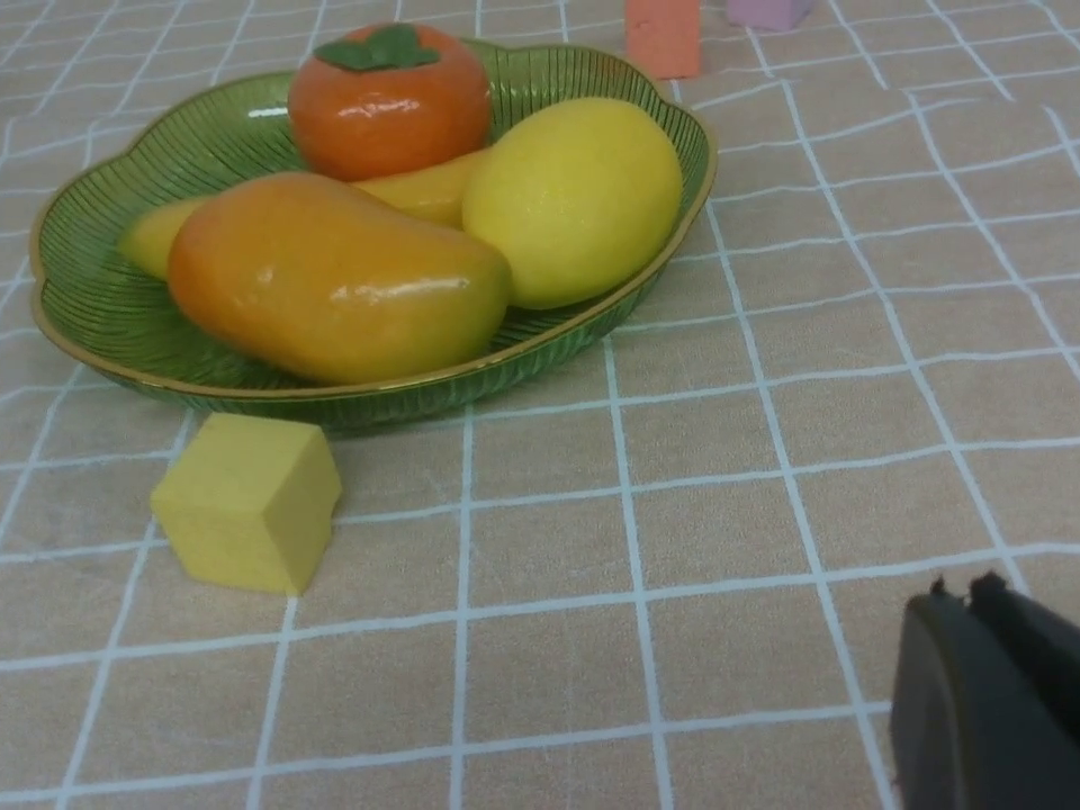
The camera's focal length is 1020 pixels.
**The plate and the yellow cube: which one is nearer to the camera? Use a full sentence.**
Comparing the plate and the yellow cube, the smaller distance from the camera belongs to the yellow cube.

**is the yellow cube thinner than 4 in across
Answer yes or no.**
yes

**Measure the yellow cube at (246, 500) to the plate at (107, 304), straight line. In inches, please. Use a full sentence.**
The yellow cube and the plate are 5.6 in apart.

